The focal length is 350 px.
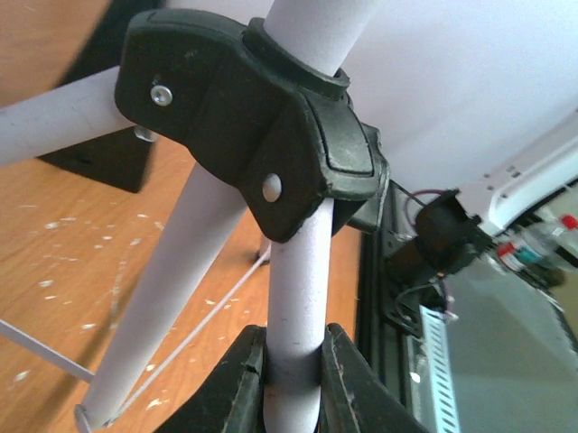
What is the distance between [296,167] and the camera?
0.077m

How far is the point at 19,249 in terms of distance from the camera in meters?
0.271

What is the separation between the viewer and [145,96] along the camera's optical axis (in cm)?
8.8

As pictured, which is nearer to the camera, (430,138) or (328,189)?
(328,189)

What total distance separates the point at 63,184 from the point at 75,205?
26mm

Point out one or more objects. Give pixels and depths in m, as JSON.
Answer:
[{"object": "black plastic hub", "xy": [262, 117], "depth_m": 0.082}]

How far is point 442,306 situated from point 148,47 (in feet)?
1.850

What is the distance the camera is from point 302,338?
0.077 metres

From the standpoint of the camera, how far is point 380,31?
2.062 ft

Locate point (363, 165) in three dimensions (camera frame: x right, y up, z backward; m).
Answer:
(0.018, 0.012, -0.083)

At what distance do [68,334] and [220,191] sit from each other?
0.225 meters

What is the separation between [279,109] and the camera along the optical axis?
8.0 cm

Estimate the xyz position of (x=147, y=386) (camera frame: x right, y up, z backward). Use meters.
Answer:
(-0.102, -0.125, -0.258)

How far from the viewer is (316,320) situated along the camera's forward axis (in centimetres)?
7.9

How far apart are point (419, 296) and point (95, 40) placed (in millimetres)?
495

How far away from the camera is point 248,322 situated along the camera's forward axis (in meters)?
0.344

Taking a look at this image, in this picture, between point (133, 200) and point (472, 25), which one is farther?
point (472, 25)

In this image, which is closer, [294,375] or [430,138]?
[294,375]
